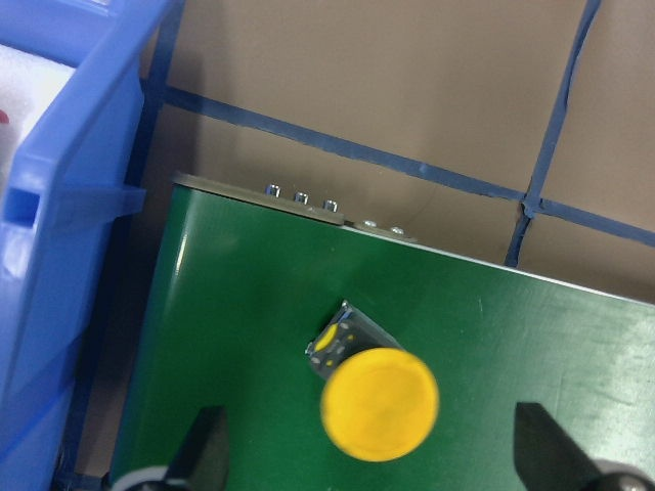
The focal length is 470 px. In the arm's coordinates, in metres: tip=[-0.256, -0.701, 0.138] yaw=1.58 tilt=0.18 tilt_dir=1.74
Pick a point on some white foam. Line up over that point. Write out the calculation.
White foam: at (33, 79)
Where the gripper would land: (345, 379)
Offset right in the image ≈ -0.140 m
Offset up in the image ≈ 0.136 m
Image right, in the arm's axes = (cos(yaw), sin(yaw)) = (cos(1.58), sin(1.58)) = (-0.009, 1.000)
Image up, in the arm's axes = (-sin(yaw), cos(yaw)) = (-1.000, -0.009)
Move = offset right × image right + offset up × image up = -0.140 × (-0.009, 1.000) + 0.136 × (-1.000, -0.009) = (-0.135, -0.141) m
Target = tip + move = (-0.256, -0.701) + (-0.135, -0.141) = (-0.391, -0.842) m
Distance to move = √((-0.135)² + (-0.141)²) = 0.195 m
Already lined up (within 0.02 m)? 0.195 ≥ 0.02, so no
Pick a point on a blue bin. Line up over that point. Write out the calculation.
Blue bin: at (64, 143)
Where the gripper would land: (345, 379)
Offset right in the image ≈ -0.092 m
Offset up in the image ≈ 0.092 m
Image right, in the arm's axes = (cos(yaw), sin(yaw)) = (cos(1.58), sin(1.58)) = (-0.009, 1.000)
Image up, in the arm's axes = (-sin(yaw), cos(yaw)) = (-1.000, -0.009)
Move = offset right × image right + offset up × image up = -0.092 × (-0.009, 1.000) + 0.092 × (-1.000, -0.009) = (-0.091, -0.093) m
Target = tip + move = (-0.256, -0.701) + (-0.091, -0.093) = (-0.347, -0.794) m
Distance to move = √((-0.091)² + (-0.093)²) = 0.130 m
Already lined up (within 0.02 m)? 0.130 ≥ 0.02, so no
